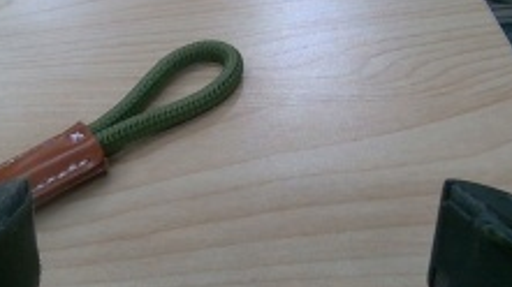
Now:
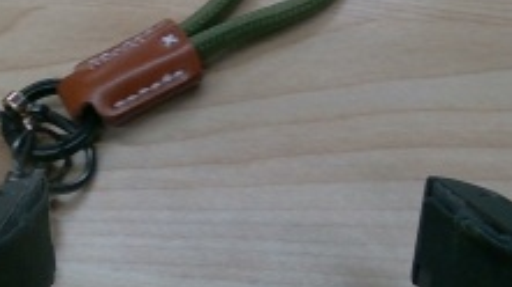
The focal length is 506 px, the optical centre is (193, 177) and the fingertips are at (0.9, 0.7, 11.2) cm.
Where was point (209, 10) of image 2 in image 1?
[116, 111]
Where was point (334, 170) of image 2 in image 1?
[228, 234]
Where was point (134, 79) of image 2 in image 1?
[43, 171]
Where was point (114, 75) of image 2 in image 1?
[25, 168]
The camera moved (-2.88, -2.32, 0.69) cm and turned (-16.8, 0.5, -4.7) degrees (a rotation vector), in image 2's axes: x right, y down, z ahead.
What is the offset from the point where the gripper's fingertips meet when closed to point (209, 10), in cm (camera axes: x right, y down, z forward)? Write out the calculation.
Match in image 1: (116, 111)
Lens distortion: small
Corrected for the turn = (116, 111) rotated by (16.8, -0.5, 4.7) degrees = (117, -58)
Disparity in x = 117 - 209 = -92 px
Pixels from centre = 117 - 193 = -76 px
Depth = (focal length · move right - pixels from centre · move ahead) / disparity = (506 · (-2.88) - (-76) · 0.69) / (-92) = (-1457.28 - (-52.44)) / (-92) = -1404.84 / (-92) = 15.3 cm
Right of the camera = (x - centre x) · depth / focal length = (209 - 193) · 15.3 / 506 = 0.5 cm
Down from the camera = (y - centre y) · depth / focal length = (10 - 177) · 15.3 / 506 = -5.0 cm
From the fingertips = (right, down, depth) - fingertips = (0.5, -5.0, 15.3) - (0.9, 0.7, 11.2) = (-0.4, -5.7, 4.1) cm
Between the fingers? no
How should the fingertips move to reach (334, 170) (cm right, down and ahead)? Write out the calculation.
Match in image 1: (228, 234)
Lens distortion: small
Corrected for the turn = (228, 234) rotated by (16.8, -0.5, 4.7) degrees = (225, 87)
Disparity in x = 225 - 334 = -109 px
Pixels from centre = 225 - 193 = 32 px
Depth = (focal length · move right - pixels from centre · move ahead) / disparity = (506 · (-2.88) - 32 · 0.69) / (-109) = (-1457.28 - 22.08) / (-109) = -1479.36 / (-109) = 13.6 cm
Right of the camera = (x - centre x) · depth / focal length = (334 - 193) · 13.6 / 506 = 3.8 cm
Down from the camera = (y - centre y) · depth / focal length = (170 - 177) · 13.6 / 506 = -0.2 cm
From the fingertips = (right, down, depth) - fingertips = (3.8, -0.2, 13.6) - (0.9, 0.7, 11.2) = (2.9, -0.9, 2.4) cm
Between the fingers? no
